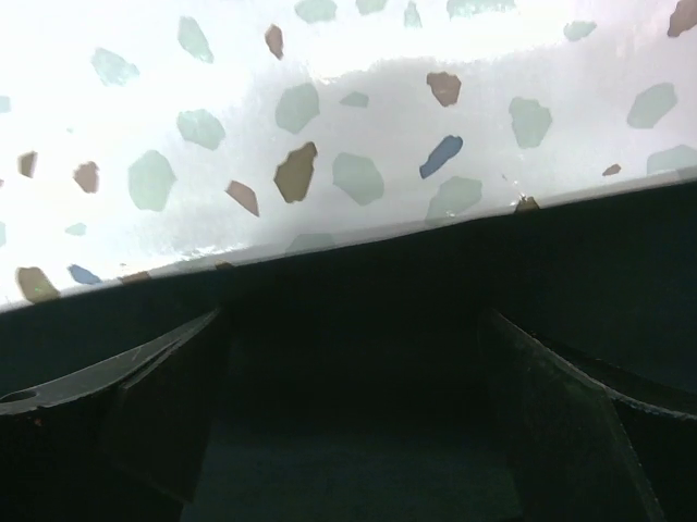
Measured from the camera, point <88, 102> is 13.4cm away.
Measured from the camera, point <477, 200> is 13.7cm away.
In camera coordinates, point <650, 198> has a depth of 13.2cm.
